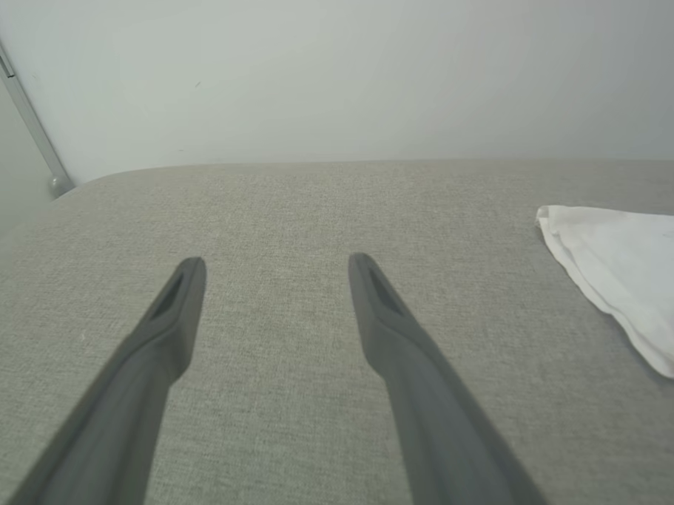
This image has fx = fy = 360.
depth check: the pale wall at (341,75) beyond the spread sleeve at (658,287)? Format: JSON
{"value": true}
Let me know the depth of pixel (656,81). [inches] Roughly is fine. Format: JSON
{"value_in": 19}
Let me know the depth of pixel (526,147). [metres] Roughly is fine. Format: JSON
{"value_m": 0.55}
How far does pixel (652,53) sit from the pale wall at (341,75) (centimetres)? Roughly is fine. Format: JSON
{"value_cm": 39}
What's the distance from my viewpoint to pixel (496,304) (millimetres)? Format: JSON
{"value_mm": 205}
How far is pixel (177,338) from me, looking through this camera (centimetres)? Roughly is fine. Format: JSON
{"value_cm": 8}
